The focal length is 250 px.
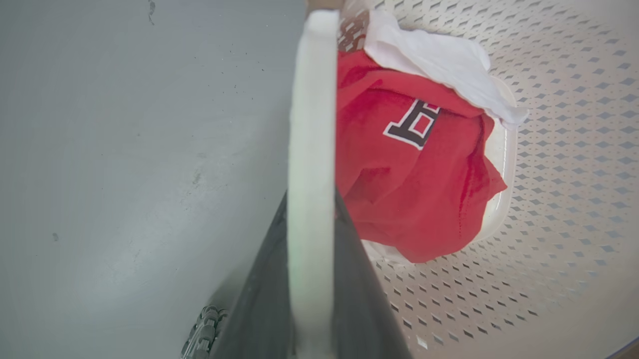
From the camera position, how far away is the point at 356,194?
180 mm

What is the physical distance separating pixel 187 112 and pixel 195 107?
0.61 inches

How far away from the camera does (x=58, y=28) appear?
0.357 meters

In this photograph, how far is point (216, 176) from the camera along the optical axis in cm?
39.7

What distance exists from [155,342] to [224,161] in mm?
330

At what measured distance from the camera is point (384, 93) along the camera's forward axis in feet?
0.606

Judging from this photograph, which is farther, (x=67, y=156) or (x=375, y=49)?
(x=67, y=156)

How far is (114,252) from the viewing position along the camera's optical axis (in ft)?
1.254

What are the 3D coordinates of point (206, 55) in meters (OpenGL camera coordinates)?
(-0.177, 0.185, -0.385)

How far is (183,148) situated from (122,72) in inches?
6.01

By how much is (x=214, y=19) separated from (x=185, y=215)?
326mm

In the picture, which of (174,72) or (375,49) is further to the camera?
(174,72)

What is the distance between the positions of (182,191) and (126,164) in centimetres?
9.7

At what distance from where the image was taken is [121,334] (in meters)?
0.390

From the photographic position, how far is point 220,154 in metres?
0.395

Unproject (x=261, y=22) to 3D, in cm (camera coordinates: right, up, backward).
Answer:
(-8.8, 23.1, -37.4)

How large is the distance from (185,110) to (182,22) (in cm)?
14.5

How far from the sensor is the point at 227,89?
15.11 inches

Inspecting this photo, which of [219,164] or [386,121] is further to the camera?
[219,164]

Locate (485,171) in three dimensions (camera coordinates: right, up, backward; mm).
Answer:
(153, 0, -221)

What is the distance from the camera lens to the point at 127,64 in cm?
37.7
